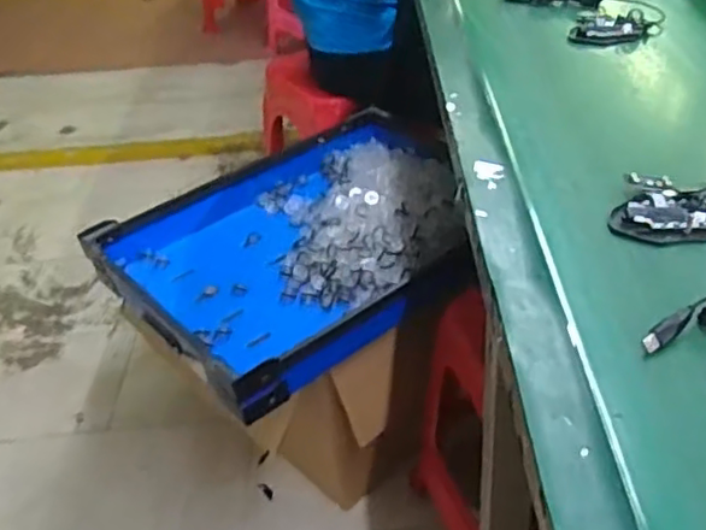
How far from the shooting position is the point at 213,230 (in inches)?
51.39

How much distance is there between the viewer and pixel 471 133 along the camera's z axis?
0.826m

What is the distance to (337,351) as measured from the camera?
104.4 cm

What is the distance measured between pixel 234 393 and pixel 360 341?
212 millimetres

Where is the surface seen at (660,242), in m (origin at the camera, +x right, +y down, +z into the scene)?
(0.286, -0.021, 0.668)

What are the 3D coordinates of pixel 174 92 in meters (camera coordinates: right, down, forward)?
(-0.578, -0.563, 2.522)

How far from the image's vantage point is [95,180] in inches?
85.88

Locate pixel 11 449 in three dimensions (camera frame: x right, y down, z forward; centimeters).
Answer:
(-64.2, 35.1, 148.1)

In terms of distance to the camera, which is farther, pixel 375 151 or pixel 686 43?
pixel 375 151

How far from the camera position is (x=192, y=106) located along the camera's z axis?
8.077ft

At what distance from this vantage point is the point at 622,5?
1.066 meters

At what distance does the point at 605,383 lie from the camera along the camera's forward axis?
54.4 centimetres

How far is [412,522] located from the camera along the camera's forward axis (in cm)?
129.5

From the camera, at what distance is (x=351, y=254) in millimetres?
1189

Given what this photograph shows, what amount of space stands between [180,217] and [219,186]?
0.092 metres

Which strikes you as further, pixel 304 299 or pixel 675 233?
pixel 304 299

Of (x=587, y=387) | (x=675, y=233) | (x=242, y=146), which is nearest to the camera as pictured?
(x=587, y=387)

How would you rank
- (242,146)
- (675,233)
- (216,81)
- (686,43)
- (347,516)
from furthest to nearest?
(216,81)
(242,146)
(347,516)
(686,43)
(675,233)

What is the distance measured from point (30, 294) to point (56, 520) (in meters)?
0.661

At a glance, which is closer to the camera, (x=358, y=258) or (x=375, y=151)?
(x=358, y=258)

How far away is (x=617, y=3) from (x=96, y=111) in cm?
185.4

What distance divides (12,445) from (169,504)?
0.354m

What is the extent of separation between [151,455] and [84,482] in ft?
0.393
